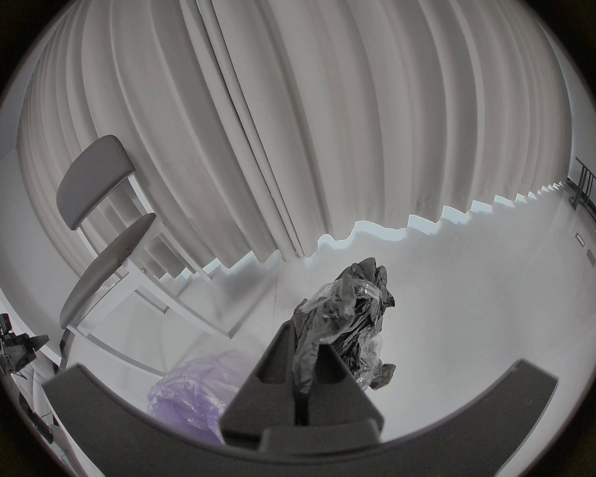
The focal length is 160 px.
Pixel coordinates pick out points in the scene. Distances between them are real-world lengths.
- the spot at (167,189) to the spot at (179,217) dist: 14 centimeters
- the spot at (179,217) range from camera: 66 centimeters
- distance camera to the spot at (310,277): 60 centimeters
